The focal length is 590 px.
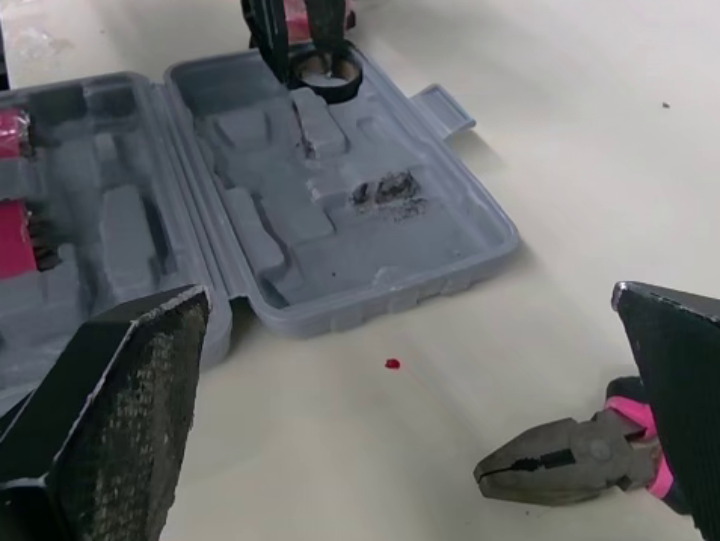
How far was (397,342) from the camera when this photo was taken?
238 millimetres

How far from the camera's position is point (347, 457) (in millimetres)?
206

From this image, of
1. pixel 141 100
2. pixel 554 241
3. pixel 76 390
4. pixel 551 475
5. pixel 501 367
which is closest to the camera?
pixel 76 390

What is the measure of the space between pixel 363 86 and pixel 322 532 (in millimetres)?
244

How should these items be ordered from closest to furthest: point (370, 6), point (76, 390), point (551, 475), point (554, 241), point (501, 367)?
1. point (76, 390)
2. point (551, 475)
3. point (501, 367)
4. point (554, 241)
5. point (370, 6)

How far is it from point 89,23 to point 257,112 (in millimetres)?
186

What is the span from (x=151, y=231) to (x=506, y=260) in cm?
15.6

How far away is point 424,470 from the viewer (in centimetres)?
20.3

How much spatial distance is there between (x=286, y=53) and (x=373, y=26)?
0.107m

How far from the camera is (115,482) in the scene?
66 mm

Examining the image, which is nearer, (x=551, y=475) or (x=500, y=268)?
(x=551, y=475)

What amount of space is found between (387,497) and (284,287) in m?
0.092

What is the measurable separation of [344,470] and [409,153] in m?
0.166

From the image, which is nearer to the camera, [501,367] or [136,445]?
[136,445]

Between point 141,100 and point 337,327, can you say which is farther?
point 141,100

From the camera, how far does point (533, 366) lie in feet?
0.757

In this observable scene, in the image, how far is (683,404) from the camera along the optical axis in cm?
8.2

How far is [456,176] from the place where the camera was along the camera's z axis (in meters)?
0.287

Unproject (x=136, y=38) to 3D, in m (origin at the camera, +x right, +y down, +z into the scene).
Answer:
(-0.152, -0.158, 0.399)

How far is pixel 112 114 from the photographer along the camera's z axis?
1.054 ft

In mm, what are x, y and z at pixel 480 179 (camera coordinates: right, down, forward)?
(62, -47, 303)

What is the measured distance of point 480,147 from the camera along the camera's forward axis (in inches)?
12.63

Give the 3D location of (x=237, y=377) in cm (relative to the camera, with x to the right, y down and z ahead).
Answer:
(-4.6, 4.1, 22.5)
